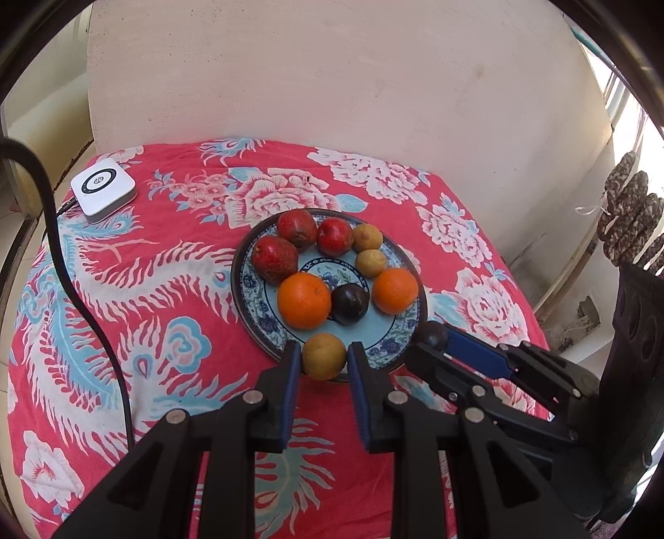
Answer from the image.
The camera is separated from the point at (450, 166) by 0.393m.
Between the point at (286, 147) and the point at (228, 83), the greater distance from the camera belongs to the point at (286, 147).
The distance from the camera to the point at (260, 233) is 0.188m.
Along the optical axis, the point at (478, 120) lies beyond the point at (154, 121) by 0.099m.
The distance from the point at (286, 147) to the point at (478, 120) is 0.338m.
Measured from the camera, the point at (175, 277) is 0.157m away.
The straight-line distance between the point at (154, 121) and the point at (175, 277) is 0.221m.
